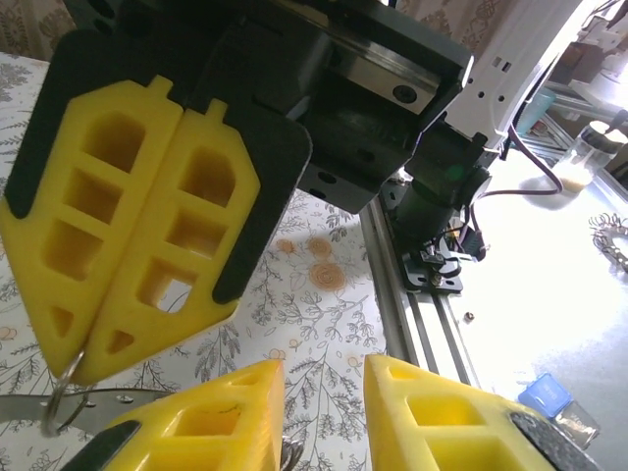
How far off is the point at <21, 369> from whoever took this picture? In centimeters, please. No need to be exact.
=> 26
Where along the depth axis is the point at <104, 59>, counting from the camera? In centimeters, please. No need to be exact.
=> 7
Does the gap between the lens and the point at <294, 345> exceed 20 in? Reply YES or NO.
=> NO
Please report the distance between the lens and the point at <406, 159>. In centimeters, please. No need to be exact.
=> 11
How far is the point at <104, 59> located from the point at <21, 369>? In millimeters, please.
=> 283
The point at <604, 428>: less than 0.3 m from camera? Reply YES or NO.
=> NO
